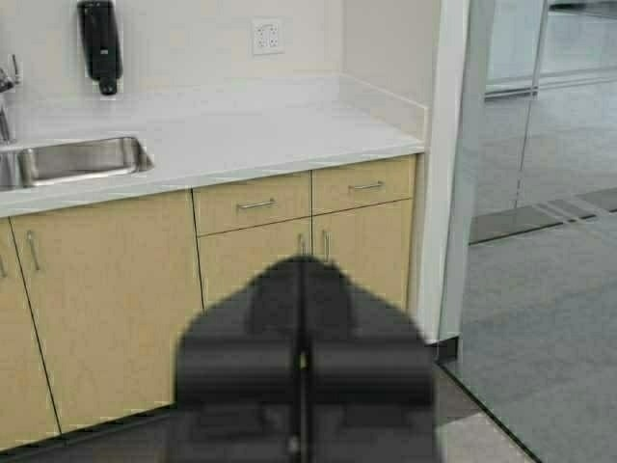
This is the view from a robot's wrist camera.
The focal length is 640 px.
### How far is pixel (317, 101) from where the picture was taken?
About 2.19 m.

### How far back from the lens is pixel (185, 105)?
Roughly 2.02 m from the viewpoint.

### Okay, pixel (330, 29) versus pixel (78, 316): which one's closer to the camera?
The nearer one is pixel (78, 316).

